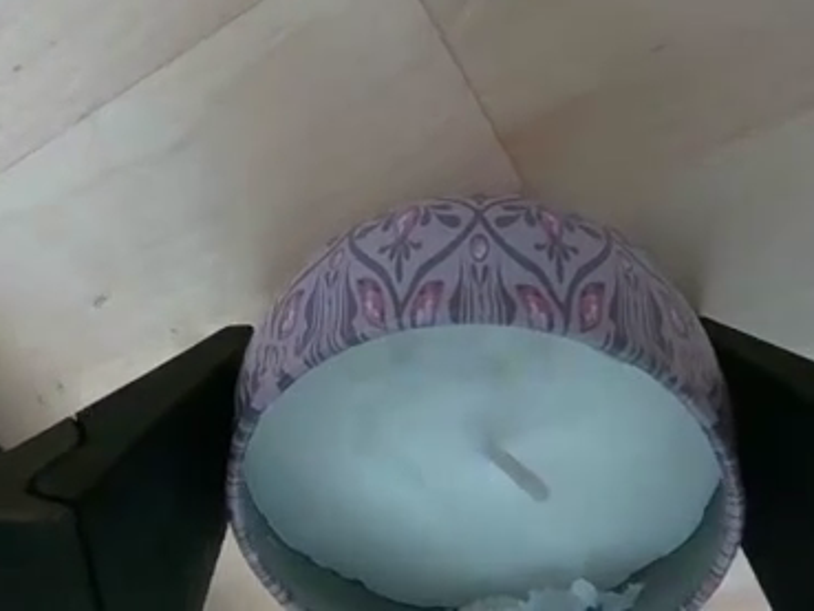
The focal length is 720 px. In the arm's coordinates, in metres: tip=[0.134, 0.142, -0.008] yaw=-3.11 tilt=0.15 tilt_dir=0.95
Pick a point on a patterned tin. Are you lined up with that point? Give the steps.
Patterned tin: at (479, 424)
Going straight down, the gripper lands at: (457, 346)
Error right in the image ≈ 0.003 m
Error up in the image ≈ 0.004 m
Image right, in the arm's axes = (cos(yaw), sin(yaw)) = (cos(-3.11), sin(-3.11)) = (-1.000, -0.032)
Image up, in the arm's axes = (-sin(yaw), cos(yaw)) = (0.032, -1.000)
Move = error right · image right + error up · image up = 0.003 · (-1.000, -0.032) + 0.004 · (0.032, -1.000) = (-0.003, -0.004) m
Goal = tip + move = (0.134, 0.142) + (-0.003, -0.004) = (0.131, 0.138) m
Length of the move = √((-0.003)² + (-0.004)²) = 0.005 m
Lined up (within 0.02 m)? 0.005 < 0.02, so yes
